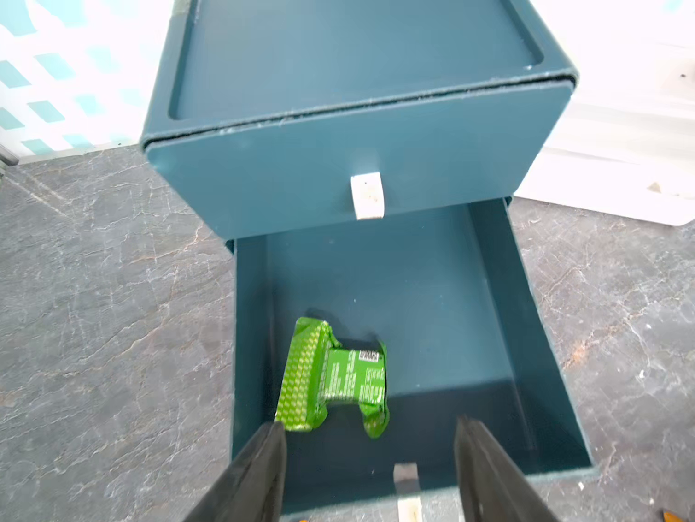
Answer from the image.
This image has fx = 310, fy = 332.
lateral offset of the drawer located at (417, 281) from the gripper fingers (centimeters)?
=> right 4.4
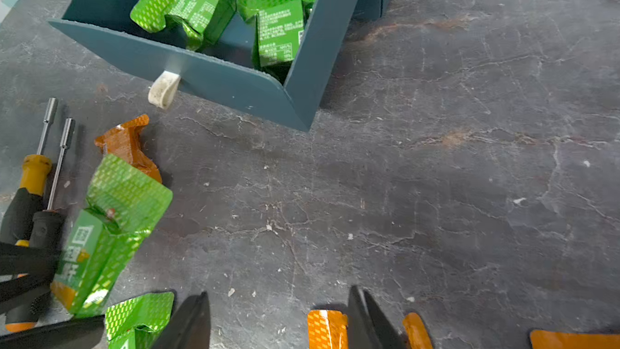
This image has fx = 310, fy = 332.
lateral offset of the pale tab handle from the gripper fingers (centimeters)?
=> left 7.2
